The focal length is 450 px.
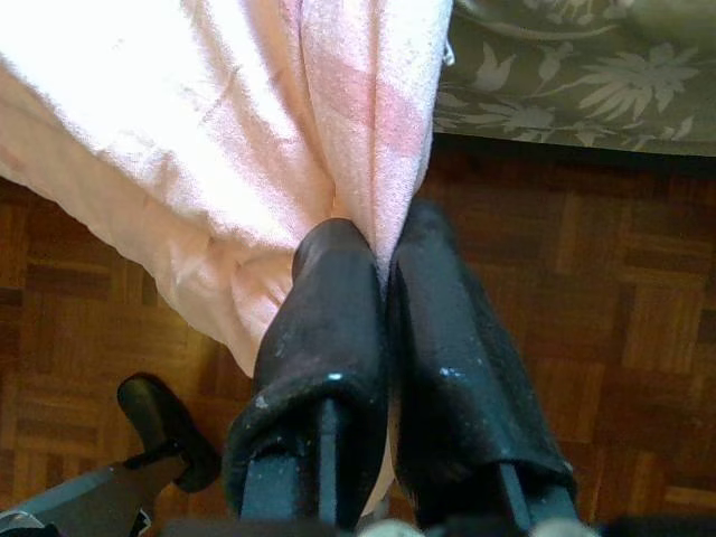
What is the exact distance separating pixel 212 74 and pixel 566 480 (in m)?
0.119

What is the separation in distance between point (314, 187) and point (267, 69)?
0.031m

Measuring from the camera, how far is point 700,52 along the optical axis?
12.53 inches

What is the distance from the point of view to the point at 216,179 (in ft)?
0.374

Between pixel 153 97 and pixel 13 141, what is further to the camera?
pixel 13 141

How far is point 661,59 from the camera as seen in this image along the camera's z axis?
0.331 meters

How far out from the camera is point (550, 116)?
16.50 inches

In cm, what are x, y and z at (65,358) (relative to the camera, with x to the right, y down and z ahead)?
(-45.1, 14.7, 69.3)

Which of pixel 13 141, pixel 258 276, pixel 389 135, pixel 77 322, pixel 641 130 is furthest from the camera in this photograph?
pixel 77 322

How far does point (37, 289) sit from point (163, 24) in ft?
2.344

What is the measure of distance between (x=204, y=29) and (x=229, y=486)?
0.110 metres

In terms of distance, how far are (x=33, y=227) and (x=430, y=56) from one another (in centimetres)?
78.4

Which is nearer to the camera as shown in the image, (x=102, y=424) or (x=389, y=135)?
(x=389, y=135)

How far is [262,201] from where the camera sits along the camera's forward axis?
0.110 metres

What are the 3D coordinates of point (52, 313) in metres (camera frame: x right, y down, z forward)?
(-0.467, 0.076, 0.686)

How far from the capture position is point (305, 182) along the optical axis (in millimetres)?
103

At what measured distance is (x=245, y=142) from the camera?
112 millimetres

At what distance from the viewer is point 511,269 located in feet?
2.285

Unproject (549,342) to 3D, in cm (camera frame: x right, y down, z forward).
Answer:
(31.5, 12.6, 70.9)

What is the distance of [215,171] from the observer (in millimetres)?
115

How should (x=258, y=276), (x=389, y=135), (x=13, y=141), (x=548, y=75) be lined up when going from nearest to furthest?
(x=389, y=135) < (x=258, y=276) < (x=13, y=141) < (x=548, y=75)

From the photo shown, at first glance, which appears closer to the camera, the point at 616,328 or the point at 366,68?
the point at 366,68

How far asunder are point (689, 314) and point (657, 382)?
0.121 metres
